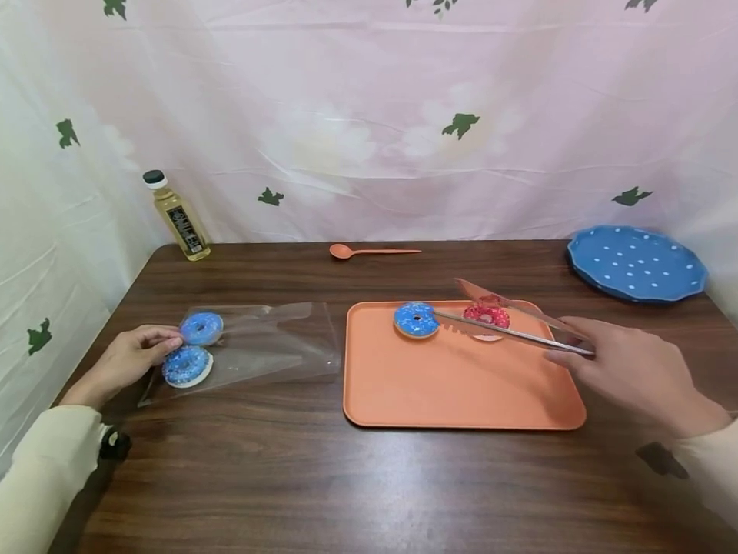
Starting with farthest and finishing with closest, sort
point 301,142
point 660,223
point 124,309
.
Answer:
point 660,223 → point 124,309 → point 301,142

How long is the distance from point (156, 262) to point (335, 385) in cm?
48.2

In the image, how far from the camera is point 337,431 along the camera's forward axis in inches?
17.98

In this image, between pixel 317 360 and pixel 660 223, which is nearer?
pixel 317 360

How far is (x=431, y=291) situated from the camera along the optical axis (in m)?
0.617

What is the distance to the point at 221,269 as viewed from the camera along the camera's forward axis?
0.677m

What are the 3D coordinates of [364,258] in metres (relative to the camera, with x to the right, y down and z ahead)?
(-0.009, -0.040, 0.686)

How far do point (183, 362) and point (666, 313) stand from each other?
752mm

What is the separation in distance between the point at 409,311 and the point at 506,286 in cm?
19.6

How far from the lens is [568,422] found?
454 mm

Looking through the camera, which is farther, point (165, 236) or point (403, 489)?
point (165, 236)

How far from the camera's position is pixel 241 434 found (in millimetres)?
452

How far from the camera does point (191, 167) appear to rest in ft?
1.947

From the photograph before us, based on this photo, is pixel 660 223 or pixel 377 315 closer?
pixel 377 315

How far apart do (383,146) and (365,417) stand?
0.441m

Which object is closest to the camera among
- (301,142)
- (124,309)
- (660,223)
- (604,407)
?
(604,407)

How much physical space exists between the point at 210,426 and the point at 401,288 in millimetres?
371

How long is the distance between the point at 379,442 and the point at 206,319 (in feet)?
1.082

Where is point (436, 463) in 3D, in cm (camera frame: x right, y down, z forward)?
(7.9, 24.6, 42.8)

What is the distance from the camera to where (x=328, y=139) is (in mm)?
539

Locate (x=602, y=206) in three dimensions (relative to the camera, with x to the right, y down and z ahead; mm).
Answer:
(416, -141, 670)

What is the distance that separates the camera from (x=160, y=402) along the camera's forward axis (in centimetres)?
48.2

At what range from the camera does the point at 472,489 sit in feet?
1.359
